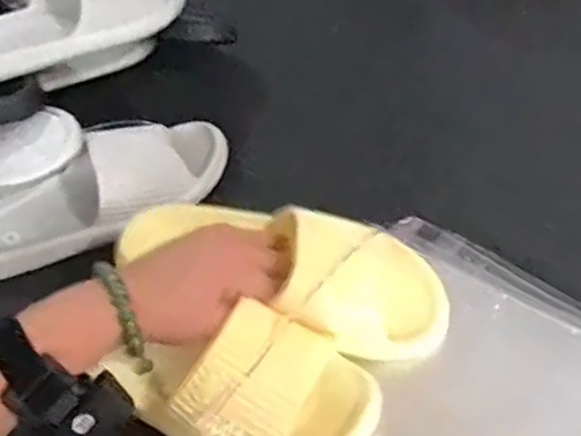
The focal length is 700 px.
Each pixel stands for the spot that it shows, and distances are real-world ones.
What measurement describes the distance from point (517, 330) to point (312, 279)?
0.167m

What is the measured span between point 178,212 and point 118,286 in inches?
4.74

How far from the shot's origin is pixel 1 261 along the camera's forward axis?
0.623 m

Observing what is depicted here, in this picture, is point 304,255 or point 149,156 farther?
point 149,156

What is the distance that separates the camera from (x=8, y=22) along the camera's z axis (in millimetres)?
692

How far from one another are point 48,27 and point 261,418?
44.2 centimetres

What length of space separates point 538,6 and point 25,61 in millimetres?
622

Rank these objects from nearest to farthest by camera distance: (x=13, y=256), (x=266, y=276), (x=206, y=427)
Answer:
(x=206, y=427)
(x=266, y=276)
(x=13, y=256)

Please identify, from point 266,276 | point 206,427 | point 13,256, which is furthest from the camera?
point 13,256

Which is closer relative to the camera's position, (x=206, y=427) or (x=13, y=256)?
(x=206, y=427)

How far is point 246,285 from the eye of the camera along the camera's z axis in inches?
19.22

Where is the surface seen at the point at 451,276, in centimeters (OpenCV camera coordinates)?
(12.8, 4.6, 55.1)

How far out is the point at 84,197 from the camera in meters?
0.665

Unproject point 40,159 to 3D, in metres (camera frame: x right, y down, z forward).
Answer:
(-0.208, -0.048, 0.596)

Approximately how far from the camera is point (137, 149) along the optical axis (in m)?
0.653

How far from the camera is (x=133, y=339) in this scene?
1.449ft

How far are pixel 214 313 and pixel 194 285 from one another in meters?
0.024

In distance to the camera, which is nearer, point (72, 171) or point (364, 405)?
point (364, 405)

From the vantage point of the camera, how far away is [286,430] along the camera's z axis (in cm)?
45.3

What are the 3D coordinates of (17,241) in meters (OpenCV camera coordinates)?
(-0.247, 0.022, 0.647)

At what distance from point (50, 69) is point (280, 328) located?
1.231 ft

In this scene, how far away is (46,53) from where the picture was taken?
659 mm

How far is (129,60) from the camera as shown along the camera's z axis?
772 mm
